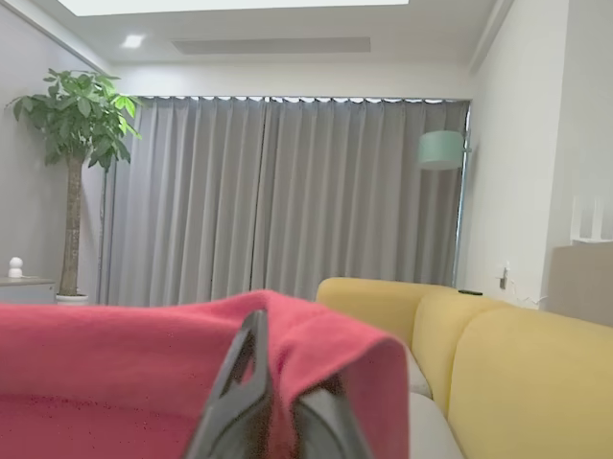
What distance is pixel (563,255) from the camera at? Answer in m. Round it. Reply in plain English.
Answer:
Pixel (563,255) lies at roughly 1.6 m from the camera.
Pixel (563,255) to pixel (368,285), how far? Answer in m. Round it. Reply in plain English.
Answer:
Pixel (563,255) and pixel (368,285) sit about 1.4 m from each other.
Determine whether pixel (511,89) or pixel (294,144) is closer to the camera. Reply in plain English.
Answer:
Checking pixel (511,89) against pixel (294,144), the one with less depth is pixel (511,89).
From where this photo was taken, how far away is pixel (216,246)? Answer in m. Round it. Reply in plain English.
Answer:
Seen from the camera, pixel (216,246) lies at a depth of 3.9 m.
